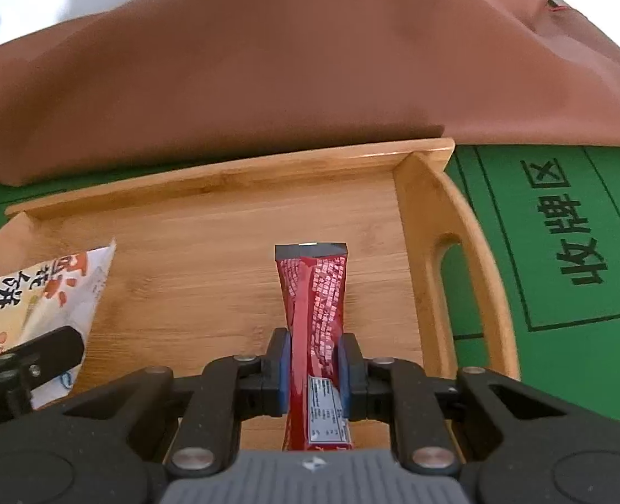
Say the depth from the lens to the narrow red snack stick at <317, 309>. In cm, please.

15.4 cm

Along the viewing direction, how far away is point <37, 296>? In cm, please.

17.7 cm

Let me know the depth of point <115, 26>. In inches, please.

12.2 in

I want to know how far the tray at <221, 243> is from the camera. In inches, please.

10.0 in

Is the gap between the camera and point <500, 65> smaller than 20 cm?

no

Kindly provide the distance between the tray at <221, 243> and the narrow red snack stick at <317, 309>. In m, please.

0.120 m

